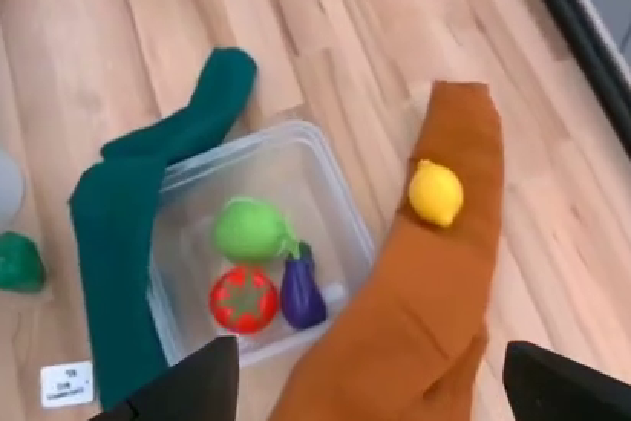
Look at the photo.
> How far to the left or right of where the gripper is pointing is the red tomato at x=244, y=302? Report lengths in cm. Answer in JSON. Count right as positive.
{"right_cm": -7.0}
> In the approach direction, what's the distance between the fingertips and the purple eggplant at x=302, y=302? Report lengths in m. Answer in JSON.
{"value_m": 0.270}
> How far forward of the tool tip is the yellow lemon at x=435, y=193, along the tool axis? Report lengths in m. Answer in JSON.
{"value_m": 0.310}
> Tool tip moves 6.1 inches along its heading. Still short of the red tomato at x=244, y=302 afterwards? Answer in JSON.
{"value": true}
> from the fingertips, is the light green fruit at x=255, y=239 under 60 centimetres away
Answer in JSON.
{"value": true}
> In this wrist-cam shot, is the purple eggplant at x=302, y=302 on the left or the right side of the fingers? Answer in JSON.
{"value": "left"}
